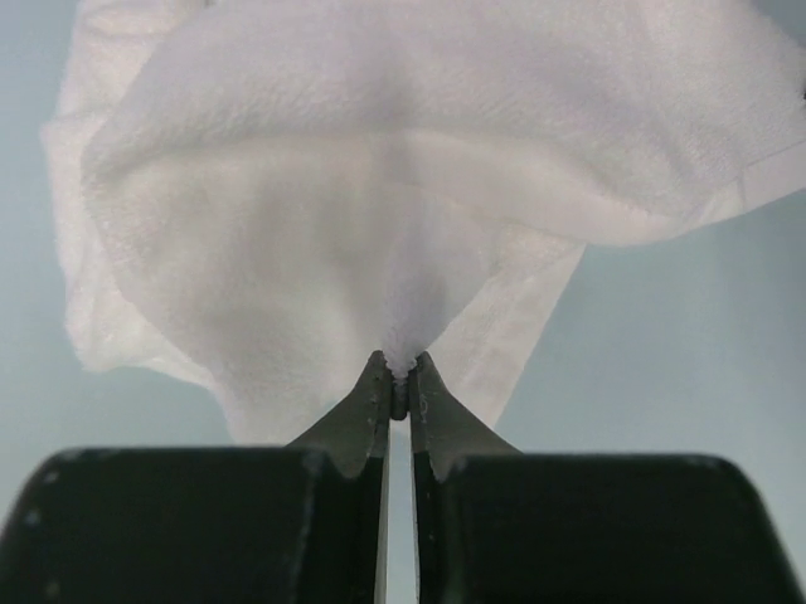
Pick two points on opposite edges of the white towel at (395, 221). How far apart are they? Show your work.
True span: about 27.4 cm
Edges: (57, 221), (712, 221)
Span in the image = 712 - 57 = 655 px
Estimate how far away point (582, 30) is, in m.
0.180
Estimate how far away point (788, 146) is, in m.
0.177
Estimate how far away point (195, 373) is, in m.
0.206
